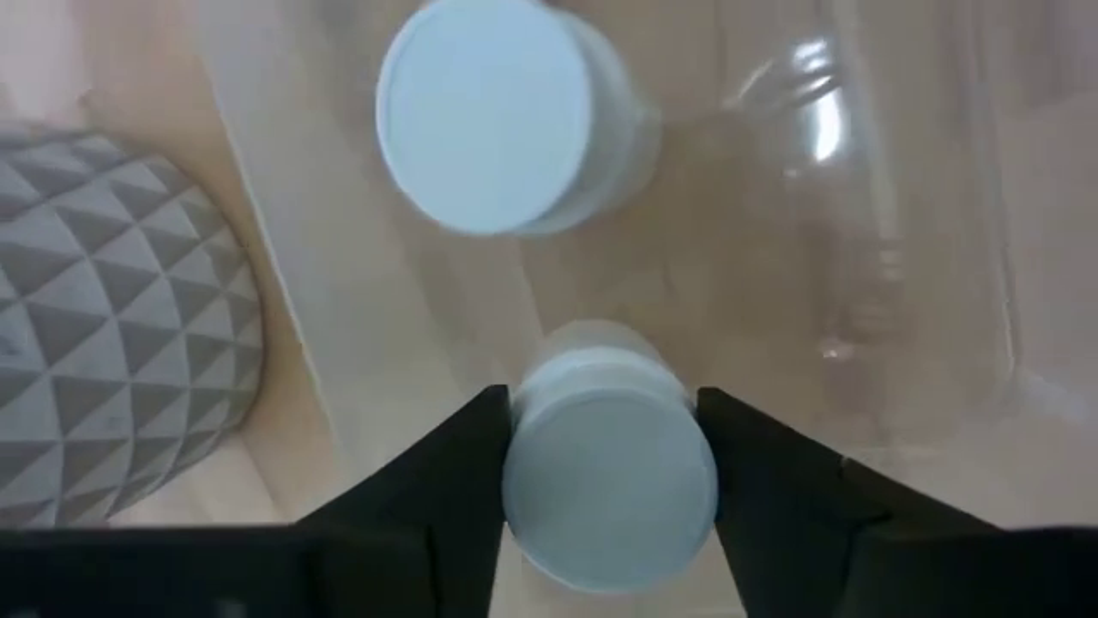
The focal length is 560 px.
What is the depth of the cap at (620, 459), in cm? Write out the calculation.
Real span ≈ 3.2 cm
Edge pixels: (510, 449), (715, 468)
Apparent span = √((715 - 510)² + (468 - 449)²) = 206 px
Distance from the camera = focal length × real span / apparent span = 560 × 3.2 / 206 = 8.7 cm
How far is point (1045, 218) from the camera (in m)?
0.13
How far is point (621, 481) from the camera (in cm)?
8.8
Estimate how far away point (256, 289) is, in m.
0.19
